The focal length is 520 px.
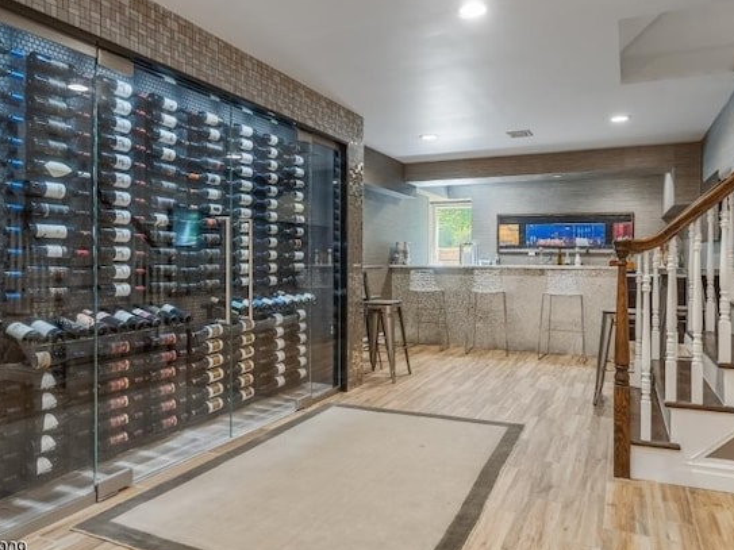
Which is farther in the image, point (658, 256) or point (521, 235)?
point (521, 235)

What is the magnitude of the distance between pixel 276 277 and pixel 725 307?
2879 millimetres

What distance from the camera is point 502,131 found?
17.9 ft

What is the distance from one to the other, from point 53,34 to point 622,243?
290 centimetres

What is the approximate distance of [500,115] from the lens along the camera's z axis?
4.83 m

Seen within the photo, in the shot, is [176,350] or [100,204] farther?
[176,350]

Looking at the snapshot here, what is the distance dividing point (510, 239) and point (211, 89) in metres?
6.04

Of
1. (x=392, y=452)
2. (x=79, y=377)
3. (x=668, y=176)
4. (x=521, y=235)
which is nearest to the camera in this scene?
(x=79, y=377)

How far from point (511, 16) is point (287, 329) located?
8.78ft

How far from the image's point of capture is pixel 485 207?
27.8 ft

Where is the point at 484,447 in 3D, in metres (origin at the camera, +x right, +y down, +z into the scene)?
(0.72, 1.05, 3.12)

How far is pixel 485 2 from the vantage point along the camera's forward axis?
2.68m

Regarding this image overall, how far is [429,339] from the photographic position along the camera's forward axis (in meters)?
7.10

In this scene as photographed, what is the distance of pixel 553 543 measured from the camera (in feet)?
6.70

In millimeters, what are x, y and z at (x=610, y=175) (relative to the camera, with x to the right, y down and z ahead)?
(3525, -1448, 7338)

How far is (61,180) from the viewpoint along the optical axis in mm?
2496

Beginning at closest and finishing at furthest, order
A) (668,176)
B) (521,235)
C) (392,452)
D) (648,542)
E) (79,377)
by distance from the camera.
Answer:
(648,542), (79,377), (392,452), (668,176), (521,235)

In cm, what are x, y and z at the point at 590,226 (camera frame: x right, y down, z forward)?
(337, -73, 767)

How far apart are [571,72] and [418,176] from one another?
371cm

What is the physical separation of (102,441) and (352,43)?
2.70 meters

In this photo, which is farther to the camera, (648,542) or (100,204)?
(100,204)

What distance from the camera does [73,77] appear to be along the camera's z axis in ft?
8.16

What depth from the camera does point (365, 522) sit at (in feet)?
7.36
